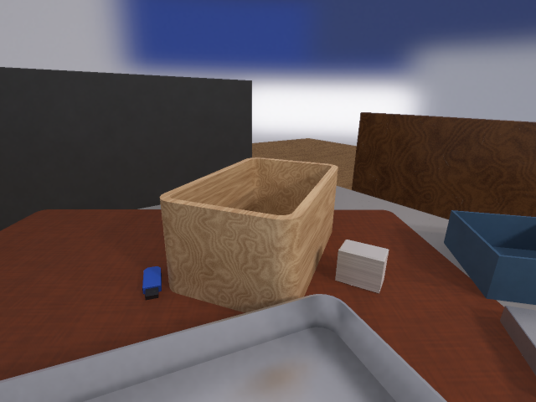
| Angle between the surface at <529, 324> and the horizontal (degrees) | 0 deg |
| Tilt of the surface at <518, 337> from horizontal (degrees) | 90 deg |
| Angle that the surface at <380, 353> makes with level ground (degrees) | 90 deg |
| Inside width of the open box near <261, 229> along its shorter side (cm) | 11.9 centimeters |
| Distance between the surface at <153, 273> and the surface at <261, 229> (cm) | 14.8 centimeters |
